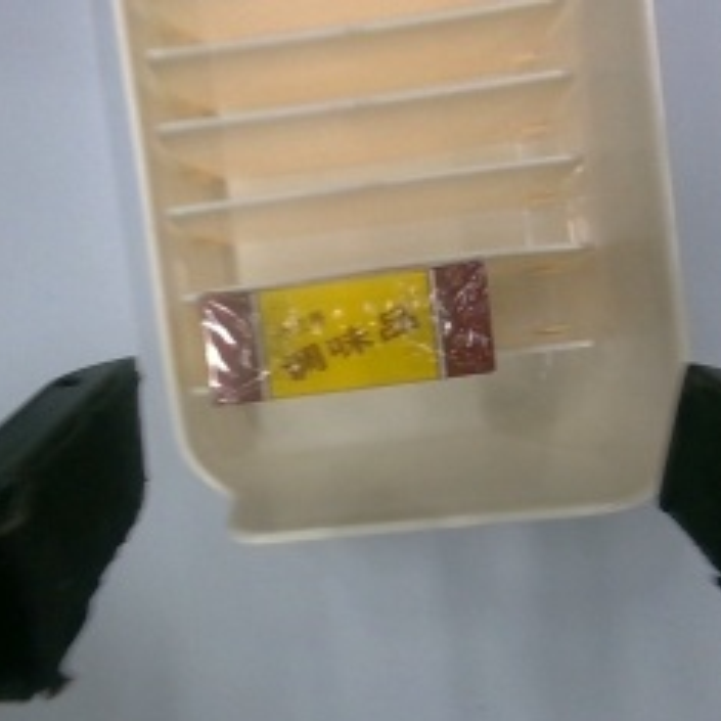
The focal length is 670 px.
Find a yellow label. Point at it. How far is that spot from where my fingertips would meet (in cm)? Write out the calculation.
Where the fingertips would meet: pixel (389, 406), depth ≈ 11.2 cm
Yellow label: pixel (348, 329), depth ≈ 13.4 cm
Ahead = object depth − fingertip depth = 13.4 − 11.2 = 2.2 cm
Right of the fingertips ≈ -0.6 cm
Down from the fingertips ≈ -1.4 cm
Straight-line distance = √(ahead² + right² + down²) = √(2.2² + (-0.6)² + (-1.4)²) = 2.7 cm
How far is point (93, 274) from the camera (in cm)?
26.3
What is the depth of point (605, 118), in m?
0.180
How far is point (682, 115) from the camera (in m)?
0.250
